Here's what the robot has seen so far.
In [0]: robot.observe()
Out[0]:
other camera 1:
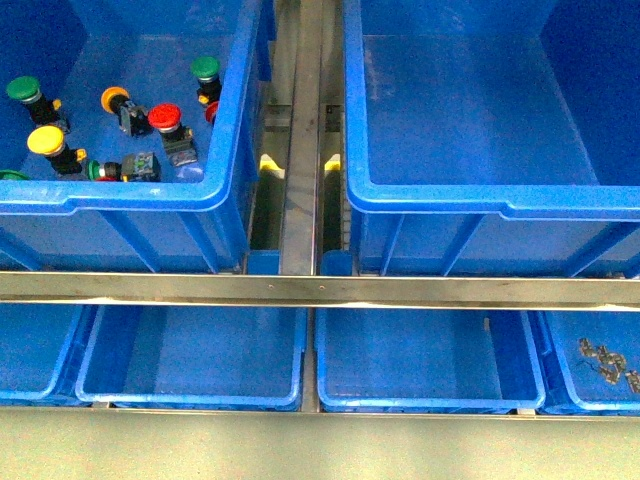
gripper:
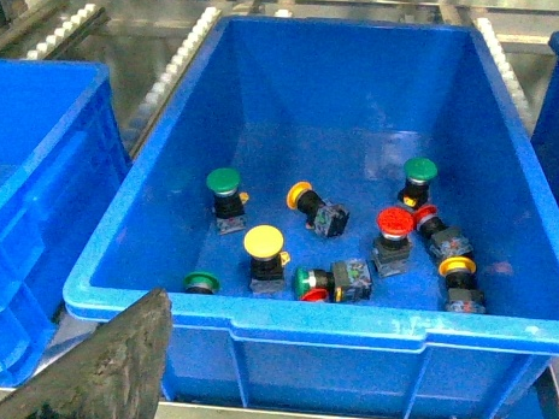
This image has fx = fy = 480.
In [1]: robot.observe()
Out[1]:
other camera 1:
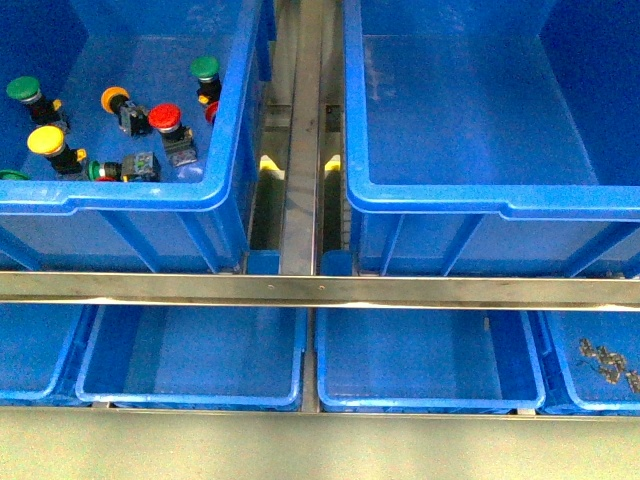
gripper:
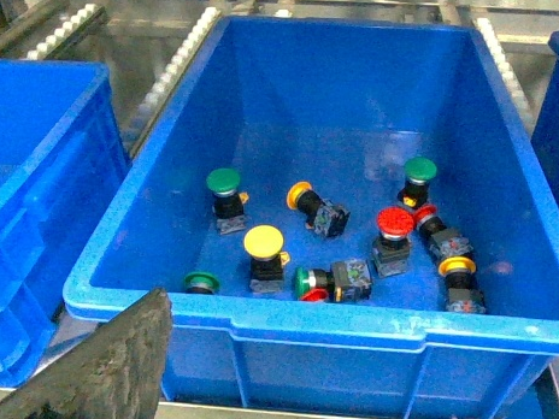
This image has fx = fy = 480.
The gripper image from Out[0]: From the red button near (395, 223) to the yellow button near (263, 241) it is 5.6 inches.
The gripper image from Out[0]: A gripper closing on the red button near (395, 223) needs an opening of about 1.5 inches.
